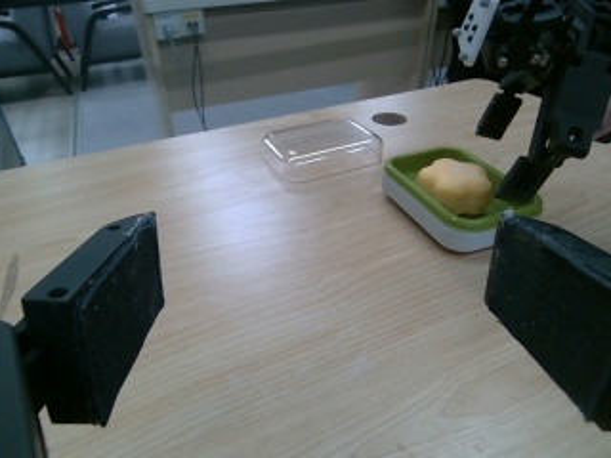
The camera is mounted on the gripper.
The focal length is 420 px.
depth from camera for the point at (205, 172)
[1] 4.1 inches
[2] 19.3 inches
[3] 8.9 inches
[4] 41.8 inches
2

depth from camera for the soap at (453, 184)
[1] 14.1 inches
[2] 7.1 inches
1

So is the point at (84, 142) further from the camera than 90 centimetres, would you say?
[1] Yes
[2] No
1

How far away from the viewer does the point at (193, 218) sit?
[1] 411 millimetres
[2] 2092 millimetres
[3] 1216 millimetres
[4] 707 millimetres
1

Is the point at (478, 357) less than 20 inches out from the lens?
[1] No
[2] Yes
2

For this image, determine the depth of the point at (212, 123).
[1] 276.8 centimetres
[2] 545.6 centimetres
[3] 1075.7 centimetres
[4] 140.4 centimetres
4

